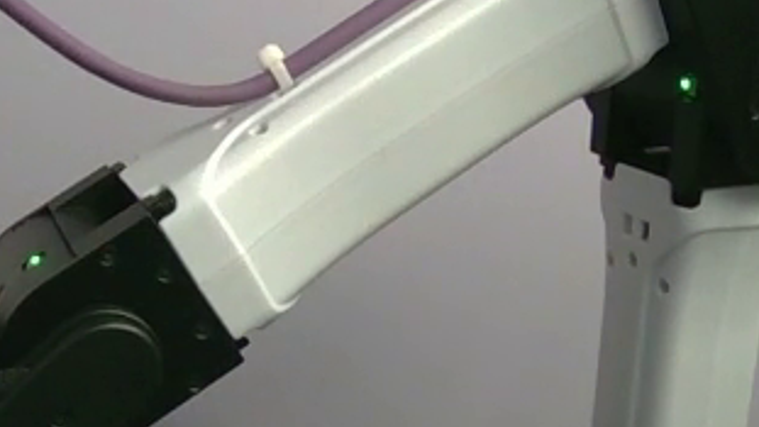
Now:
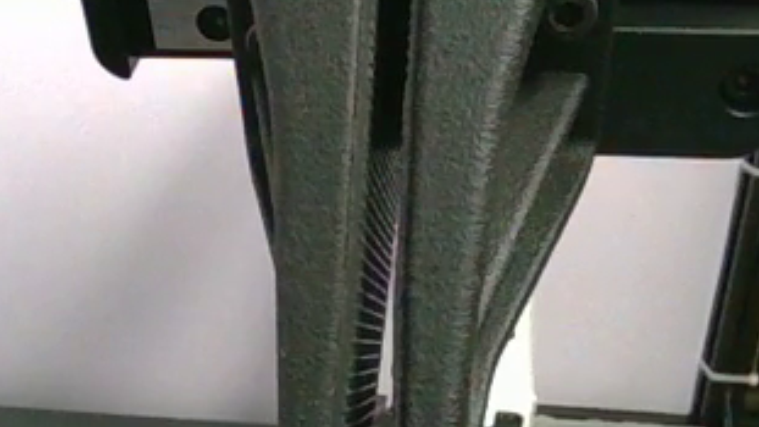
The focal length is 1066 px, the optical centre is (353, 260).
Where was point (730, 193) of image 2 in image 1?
out of view
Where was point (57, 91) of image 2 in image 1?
hidden
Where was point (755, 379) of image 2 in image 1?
out of view
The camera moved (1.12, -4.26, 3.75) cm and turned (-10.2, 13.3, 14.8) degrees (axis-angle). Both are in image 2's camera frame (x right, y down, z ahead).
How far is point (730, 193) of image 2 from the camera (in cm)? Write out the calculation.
Same point in image 1: out of view, so can't triangulate
Estimated depth ~ 79.0 cm
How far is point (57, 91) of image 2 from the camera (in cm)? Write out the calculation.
Same point in image 1: hidden, so can't triangulate
Estimated depth ~ 75.0 cm
